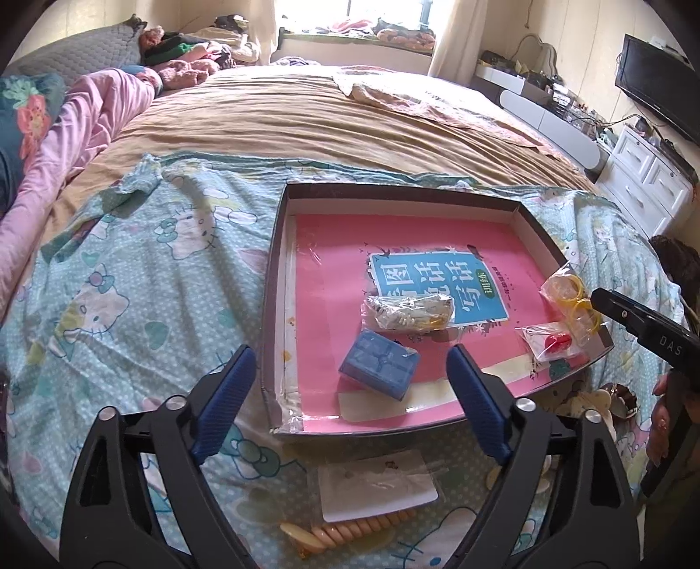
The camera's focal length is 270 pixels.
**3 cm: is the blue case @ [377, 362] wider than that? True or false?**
True

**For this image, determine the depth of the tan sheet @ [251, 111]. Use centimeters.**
Roughly 51.9 cm from the viewpoint.

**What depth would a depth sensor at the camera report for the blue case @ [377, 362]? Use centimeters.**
The depth is 15.5 cm.

